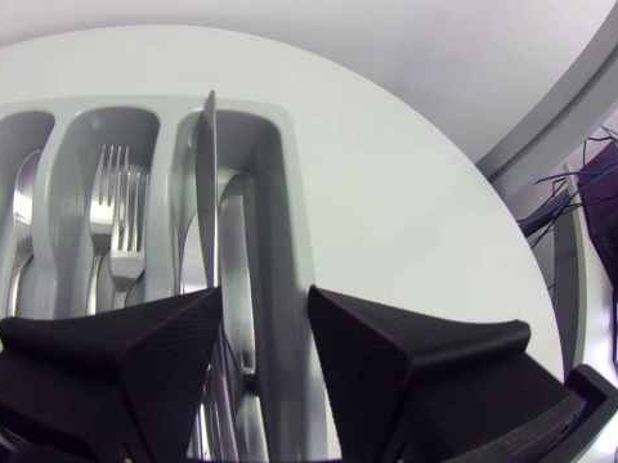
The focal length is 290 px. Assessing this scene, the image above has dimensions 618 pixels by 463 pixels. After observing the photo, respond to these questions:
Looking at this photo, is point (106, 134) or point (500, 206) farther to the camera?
point (500, 206)

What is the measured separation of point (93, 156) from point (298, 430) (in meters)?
0.19

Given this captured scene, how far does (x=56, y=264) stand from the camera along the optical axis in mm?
106

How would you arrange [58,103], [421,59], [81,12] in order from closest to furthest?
[58,103]
[81,12]
[421,59]

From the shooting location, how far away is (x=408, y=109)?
0.32 m

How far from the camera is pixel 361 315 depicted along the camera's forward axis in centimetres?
7.8

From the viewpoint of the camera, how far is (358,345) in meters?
0.07

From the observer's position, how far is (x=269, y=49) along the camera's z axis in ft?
0.94

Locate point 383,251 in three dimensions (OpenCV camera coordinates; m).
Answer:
(0.056, 0.015, 0.216)

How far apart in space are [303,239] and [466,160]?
296mm

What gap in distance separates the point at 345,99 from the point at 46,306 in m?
0.31

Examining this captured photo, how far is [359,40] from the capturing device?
1.192ft

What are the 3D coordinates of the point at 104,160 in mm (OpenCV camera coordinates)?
(-124, -43, 144)

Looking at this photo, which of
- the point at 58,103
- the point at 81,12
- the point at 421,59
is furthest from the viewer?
the point at 421,59

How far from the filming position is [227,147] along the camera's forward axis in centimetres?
16.8

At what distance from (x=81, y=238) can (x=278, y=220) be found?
0.12 meters

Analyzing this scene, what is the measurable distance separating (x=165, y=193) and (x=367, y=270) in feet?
0.47

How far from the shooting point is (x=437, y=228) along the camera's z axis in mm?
248

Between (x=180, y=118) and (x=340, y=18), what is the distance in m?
0.32

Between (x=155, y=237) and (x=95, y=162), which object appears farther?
(x=95, y=162)

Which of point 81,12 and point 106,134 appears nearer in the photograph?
point 106,134

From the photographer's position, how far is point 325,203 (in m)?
0.22

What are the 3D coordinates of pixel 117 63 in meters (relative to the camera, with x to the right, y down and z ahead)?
(-0.183, -0.167, 0.208)
